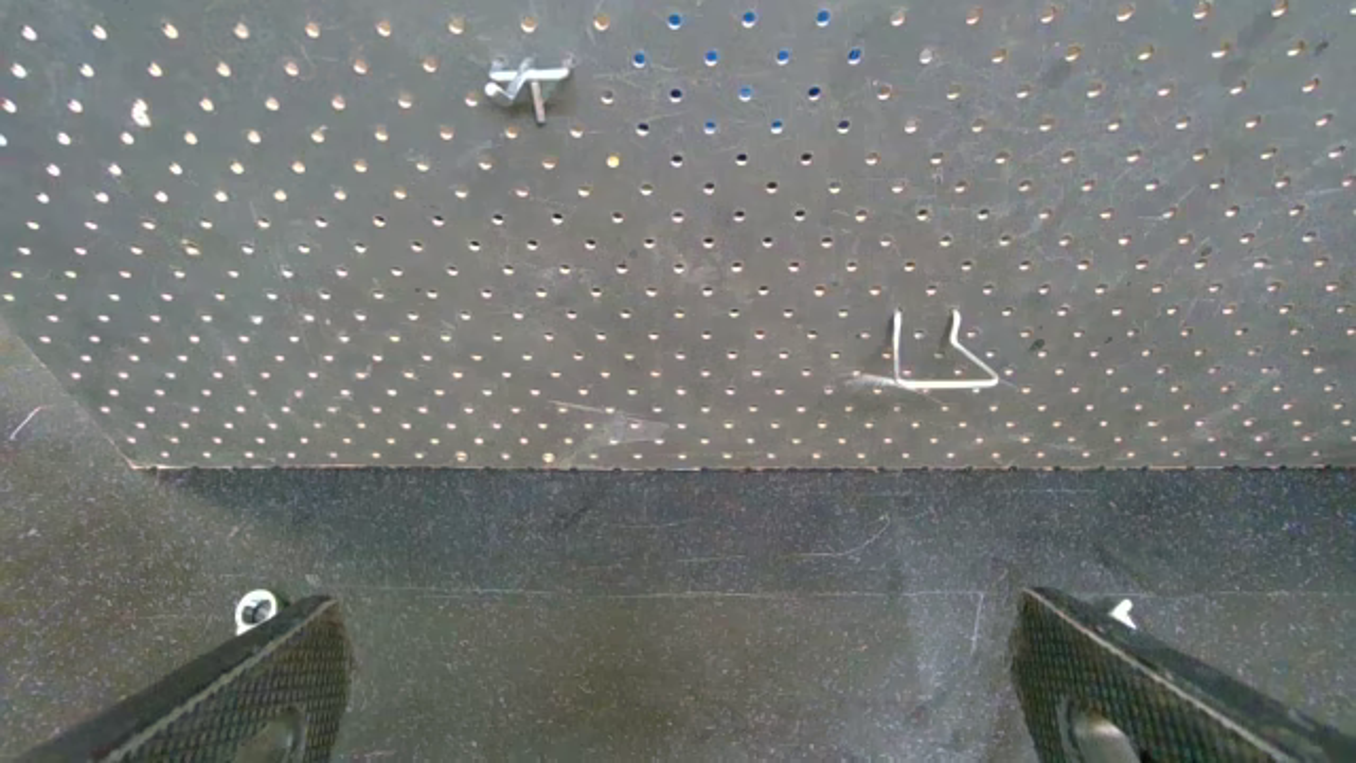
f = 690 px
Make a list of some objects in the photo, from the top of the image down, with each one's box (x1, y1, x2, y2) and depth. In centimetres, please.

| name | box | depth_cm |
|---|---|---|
| gray pegboard | [0, 0, 1356, 468] | 29.3 |
| white metal hook | [485, 57, 570, 125] | 25.5 |

